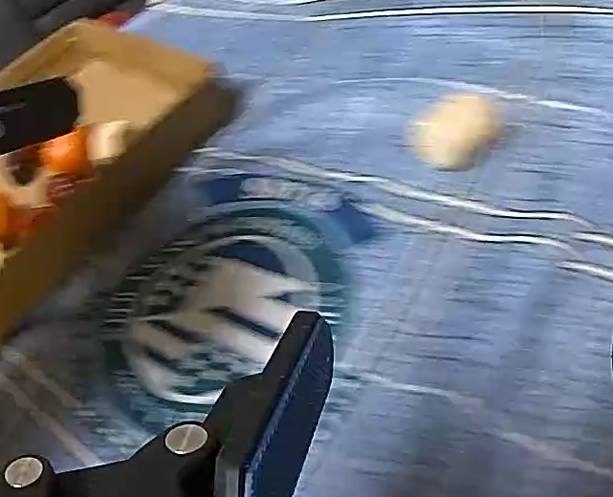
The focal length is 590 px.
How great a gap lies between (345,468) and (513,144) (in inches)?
6.33

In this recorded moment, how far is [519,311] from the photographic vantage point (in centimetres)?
20.0

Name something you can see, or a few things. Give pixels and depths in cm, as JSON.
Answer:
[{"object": "box", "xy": [164, 85], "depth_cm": 37.8}]

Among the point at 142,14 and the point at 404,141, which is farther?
the point at 142,14

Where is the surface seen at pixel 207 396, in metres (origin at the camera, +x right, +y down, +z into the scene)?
(-0.040, 0.058, 0.225)

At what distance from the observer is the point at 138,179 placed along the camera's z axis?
1.009 ft

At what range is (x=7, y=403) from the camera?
0.256 m

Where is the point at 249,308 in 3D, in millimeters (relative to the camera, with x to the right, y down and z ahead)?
(-25, 25, 247)

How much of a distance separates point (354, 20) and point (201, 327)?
235mm

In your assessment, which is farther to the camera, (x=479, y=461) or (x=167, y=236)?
(x=167, y=236)

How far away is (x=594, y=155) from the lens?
0.760ft

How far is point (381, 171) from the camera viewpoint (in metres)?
0.271

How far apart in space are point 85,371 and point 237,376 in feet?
0.263

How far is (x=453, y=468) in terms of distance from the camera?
0.568ft

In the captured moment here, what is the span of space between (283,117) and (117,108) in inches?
5.45

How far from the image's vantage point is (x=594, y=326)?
0.186 meters

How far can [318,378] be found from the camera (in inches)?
4.21
